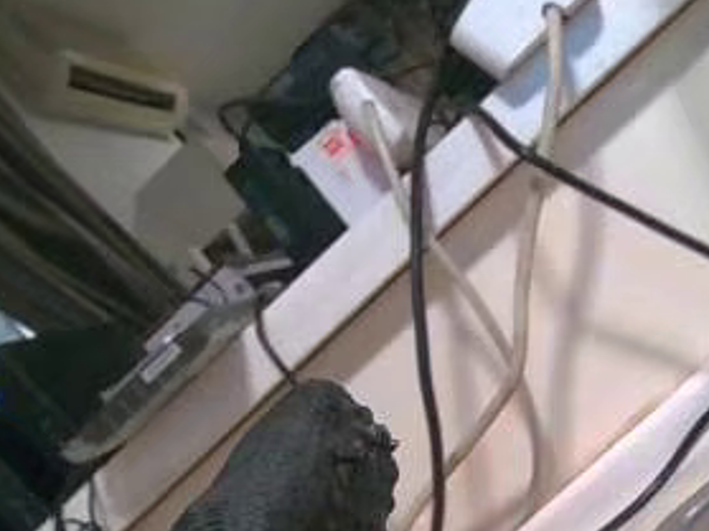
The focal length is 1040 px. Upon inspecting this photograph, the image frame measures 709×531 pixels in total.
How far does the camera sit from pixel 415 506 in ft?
1.96

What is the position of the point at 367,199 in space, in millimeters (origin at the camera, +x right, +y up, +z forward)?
(10, 39, 640)

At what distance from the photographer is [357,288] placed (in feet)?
1.91

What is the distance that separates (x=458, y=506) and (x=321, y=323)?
0.469 feet

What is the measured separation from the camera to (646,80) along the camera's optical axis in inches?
22.36

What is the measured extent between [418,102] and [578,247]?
0.12m

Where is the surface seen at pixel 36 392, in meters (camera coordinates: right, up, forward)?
(-0.201, -0.084, 0.687)

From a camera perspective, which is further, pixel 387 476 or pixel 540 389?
pixel 540 389

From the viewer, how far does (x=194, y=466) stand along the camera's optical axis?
62.9 centimetres

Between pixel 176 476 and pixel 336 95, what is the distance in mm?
246

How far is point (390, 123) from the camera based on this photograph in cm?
58.4

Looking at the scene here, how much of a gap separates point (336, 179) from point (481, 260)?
0.360 ft

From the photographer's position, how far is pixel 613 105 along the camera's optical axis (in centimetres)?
57.2

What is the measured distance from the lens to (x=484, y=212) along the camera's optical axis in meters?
0.58

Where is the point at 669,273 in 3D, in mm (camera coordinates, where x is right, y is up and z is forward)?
(185, -5, 578)

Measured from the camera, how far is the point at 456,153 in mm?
566

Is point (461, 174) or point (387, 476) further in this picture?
point (461, 174)

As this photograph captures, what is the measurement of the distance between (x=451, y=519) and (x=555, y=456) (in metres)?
0.08

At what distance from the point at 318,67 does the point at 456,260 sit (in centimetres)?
14.5

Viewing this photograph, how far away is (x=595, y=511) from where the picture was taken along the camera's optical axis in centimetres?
57.9
